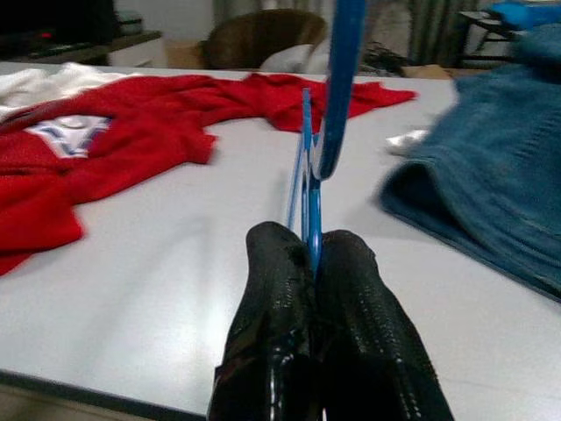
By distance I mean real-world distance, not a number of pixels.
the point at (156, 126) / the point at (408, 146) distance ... 29.5cm
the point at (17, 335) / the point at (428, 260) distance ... 27.0cm
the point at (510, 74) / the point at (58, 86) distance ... 53.6cm
